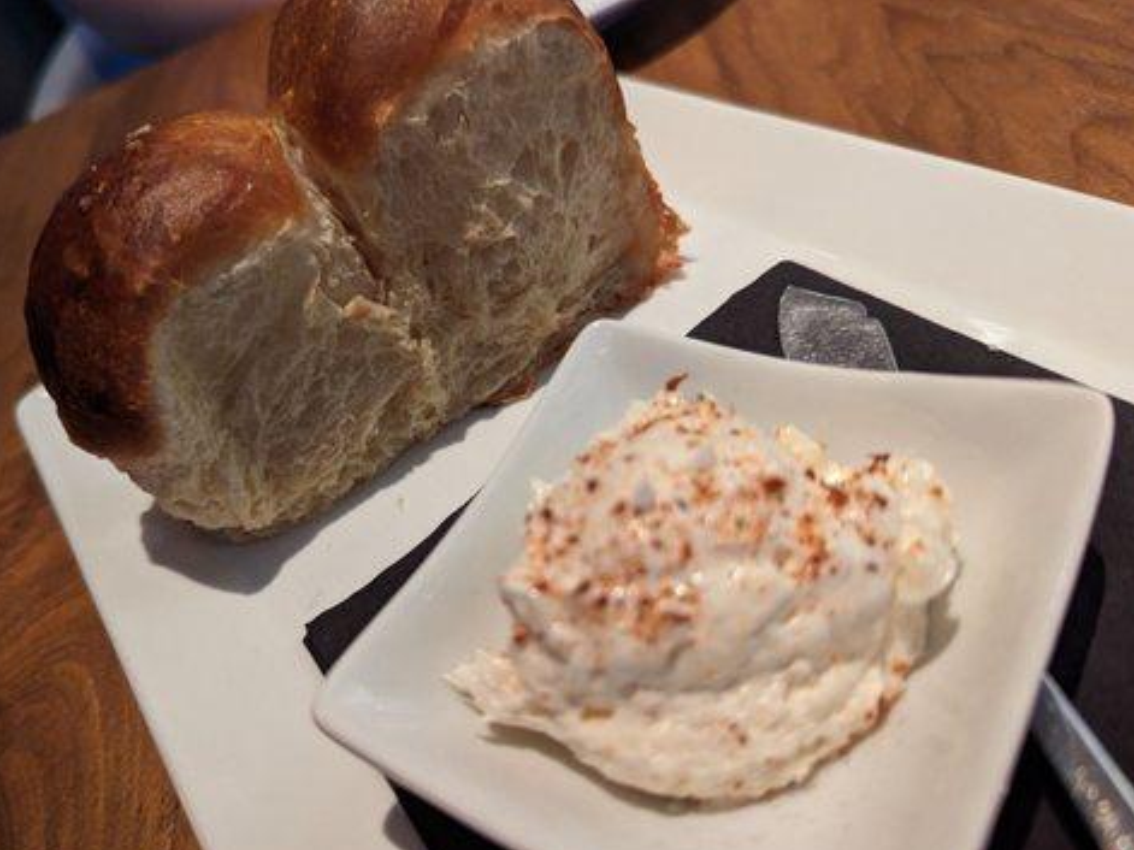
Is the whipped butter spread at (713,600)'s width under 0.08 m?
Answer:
Yes.
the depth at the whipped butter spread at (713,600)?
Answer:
Estimated at 6.8 in.
